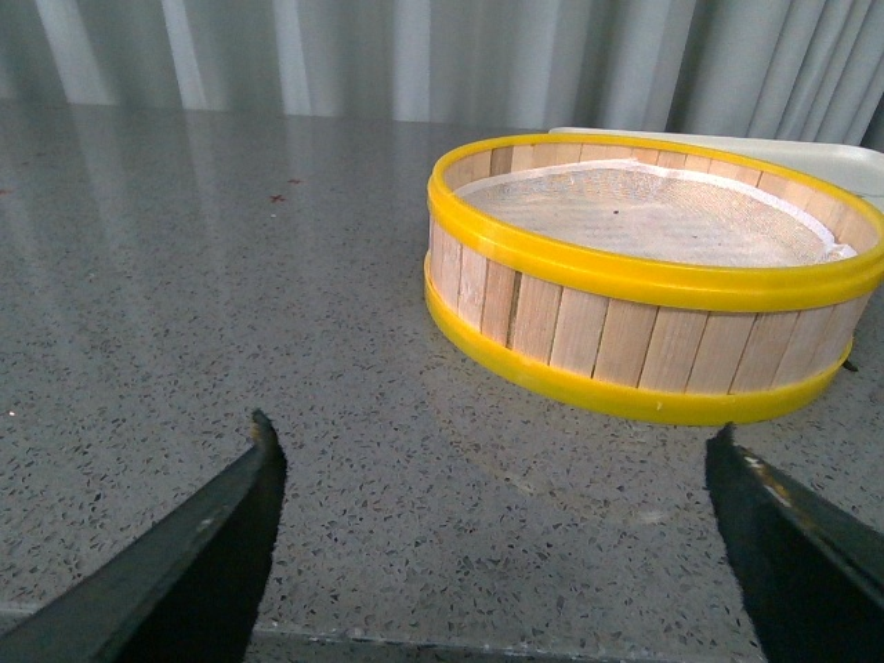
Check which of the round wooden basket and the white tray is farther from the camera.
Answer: The white tray, by depth.
